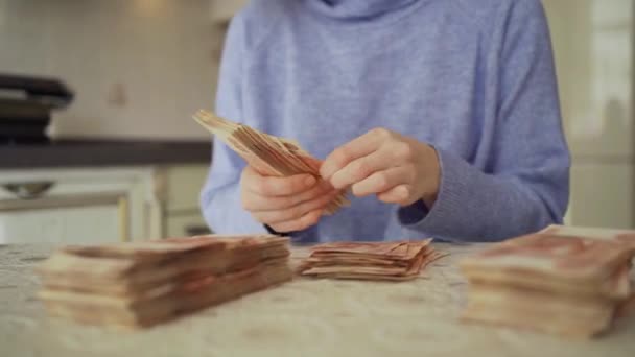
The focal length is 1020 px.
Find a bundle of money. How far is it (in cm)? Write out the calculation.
Location: (158, 277)
Edges: (39, 293), (287, 260)
Size in the image = √((287 − 39)² + (293 − 260)²) = 250 px
Physical size ≈ 15.5 cm
Depth = focal length × physical size ÷ size in the image = 1020 × 15.5 ÷ 250 = 63.2 cm
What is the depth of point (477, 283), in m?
0.61
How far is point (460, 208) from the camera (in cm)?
85.8
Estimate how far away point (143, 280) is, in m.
0.62
